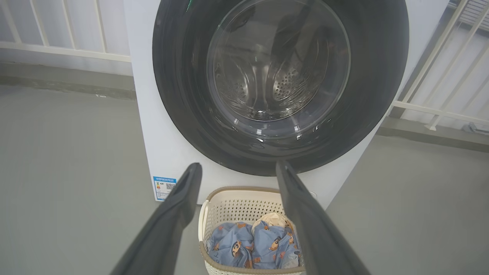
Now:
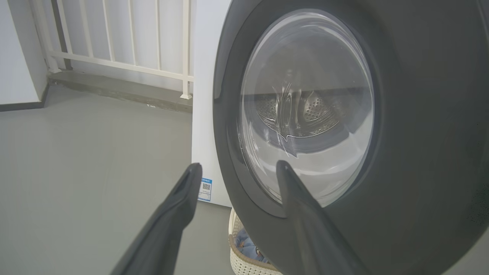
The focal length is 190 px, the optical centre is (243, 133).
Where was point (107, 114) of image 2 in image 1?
[46, 110]
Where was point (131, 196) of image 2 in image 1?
[82, 208]
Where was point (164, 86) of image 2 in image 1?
[115, 71]
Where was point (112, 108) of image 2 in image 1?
[53, 102]
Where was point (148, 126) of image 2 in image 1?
[99, 121]
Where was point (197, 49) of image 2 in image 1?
[129, 18]
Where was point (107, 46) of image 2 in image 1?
[36, 27]
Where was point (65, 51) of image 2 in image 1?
out of view
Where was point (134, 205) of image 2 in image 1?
[86, 218]
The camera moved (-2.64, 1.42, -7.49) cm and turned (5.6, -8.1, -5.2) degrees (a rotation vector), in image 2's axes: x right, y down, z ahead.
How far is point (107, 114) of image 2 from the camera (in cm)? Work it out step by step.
In image 1: (46, 110)
Lens distortion: too large to triangulate
Depth by eye ~ 117.4 cm
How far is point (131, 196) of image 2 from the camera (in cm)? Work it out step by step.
In image 1: (82, 208)
Lens distortion: too large to triangulate
Depth by eye ~ 66.7 cm
